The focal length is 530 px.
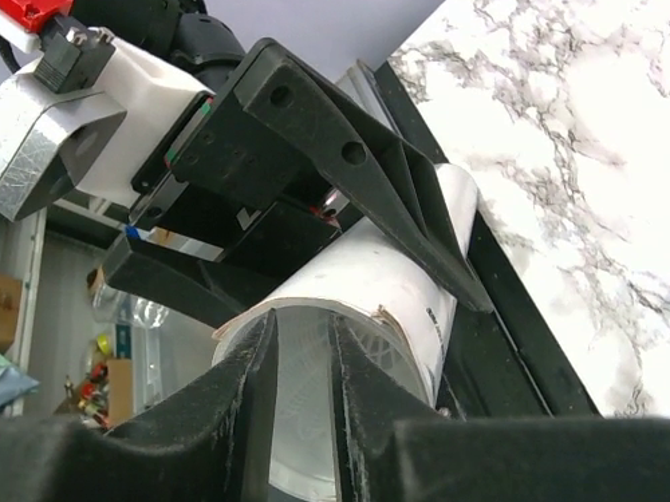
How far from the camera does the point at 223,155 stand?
19.6cm

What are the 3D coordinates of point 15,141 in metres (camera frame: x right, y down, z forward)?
(-0.092, -0.032, 0.148)

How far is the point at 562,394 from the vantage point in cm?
39.6

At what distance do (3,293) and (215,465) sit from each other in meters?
2.37

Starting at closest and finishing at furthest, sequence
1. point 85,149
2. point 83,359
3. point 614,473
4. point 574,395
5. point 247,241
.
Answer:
point 614,473, point 85,149, point 247,241, point 574,395, point 83,359

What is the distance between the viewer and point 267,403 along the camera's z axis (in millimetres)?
126

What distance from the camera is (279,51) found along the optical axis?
0.17m

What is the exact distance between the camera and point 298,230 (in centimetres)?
24.5

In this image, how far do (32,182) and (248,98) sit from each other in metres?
0.07

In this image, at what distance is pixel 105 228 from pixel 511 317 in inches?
107.74

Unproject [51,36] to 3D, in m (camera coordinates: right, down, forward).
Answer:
(-0.081, -0.062, 0.149)

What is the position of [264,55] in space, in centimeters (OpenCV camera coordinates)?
(-2.3, -6.3, 17.1)

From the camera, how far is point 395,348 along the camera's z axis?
139 millimetres

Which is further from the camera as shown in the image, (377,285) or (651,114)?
(651,114)

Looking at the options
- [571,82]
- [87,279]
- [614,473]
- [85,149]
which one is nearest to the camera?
[614,473]

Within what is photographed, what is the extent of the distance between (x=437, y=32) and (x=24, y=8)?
56.3 cm

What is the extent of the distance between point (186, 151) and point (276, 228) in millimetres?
62

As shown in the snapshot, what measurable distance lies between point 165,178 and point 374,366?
5.19 inches

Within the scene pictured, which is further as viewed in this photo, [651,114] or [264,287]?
[651,114]

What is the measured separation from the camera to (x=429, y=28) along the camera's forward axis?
0.64m

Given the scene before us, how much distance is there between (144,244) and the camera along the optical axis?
20.3 cm

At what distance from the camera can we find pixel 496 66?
54.7 cm

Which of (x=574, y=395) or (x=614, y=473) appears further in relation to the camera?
(x=574, y=395)
